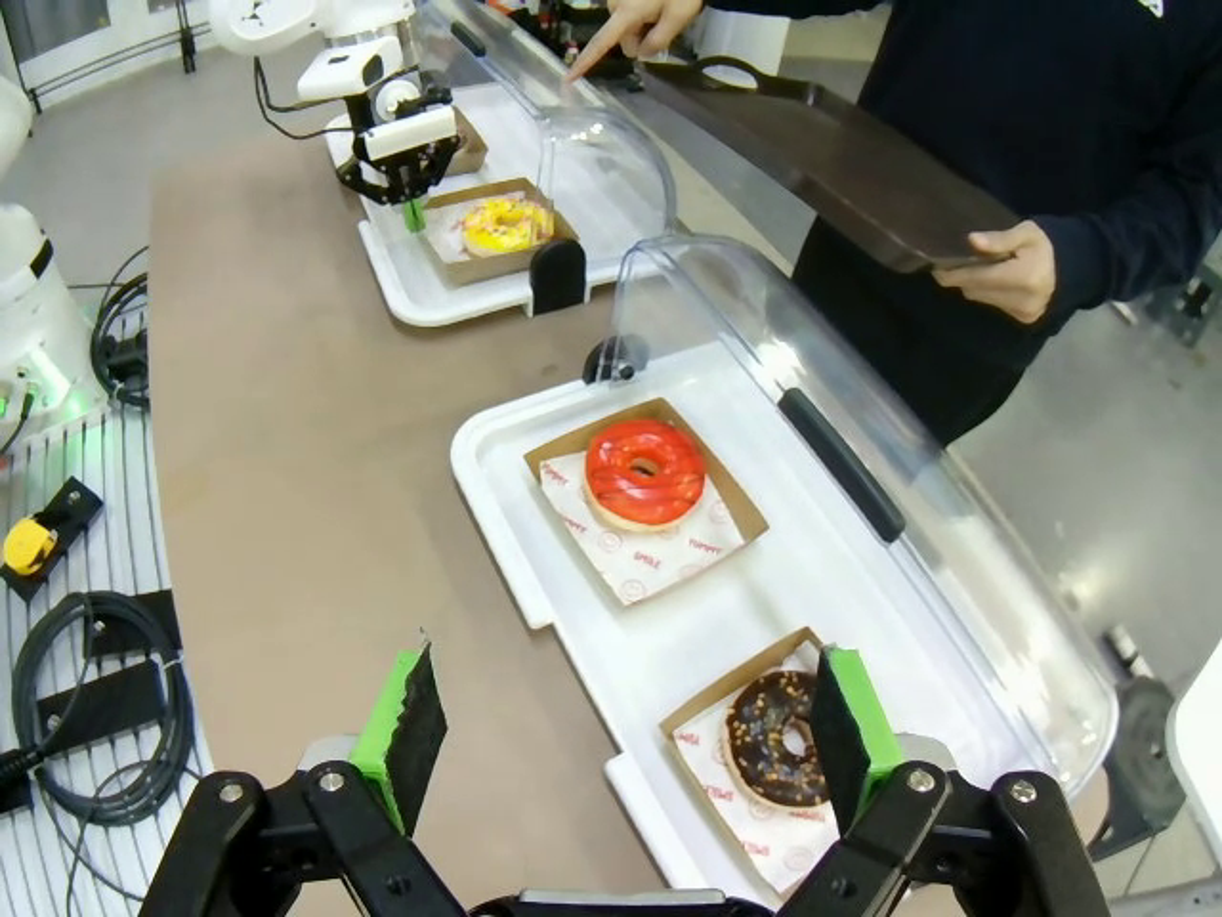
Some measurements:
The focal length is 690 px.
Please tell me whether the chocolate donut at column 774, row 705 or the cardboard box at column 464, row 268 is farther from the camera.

The cardboard box.

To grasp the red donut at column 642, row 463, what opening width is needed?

~88 mm.

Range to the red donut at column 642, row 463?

~511 mm.

